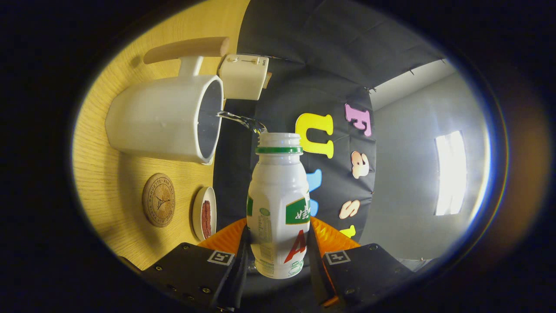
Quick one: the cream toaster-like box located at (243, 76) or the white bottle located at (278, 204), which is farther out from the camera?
The cream toaster-like box, I'd say.
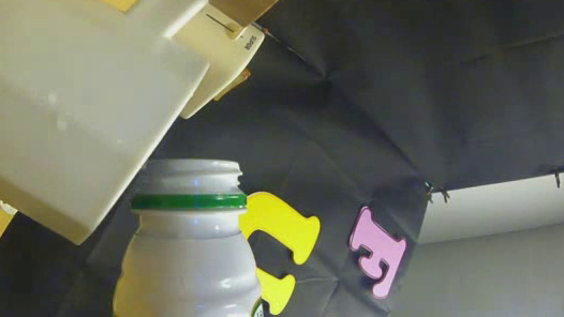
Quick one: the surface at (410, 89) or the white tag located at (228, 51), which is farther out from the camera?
The surface at (410, 89), I'd say.
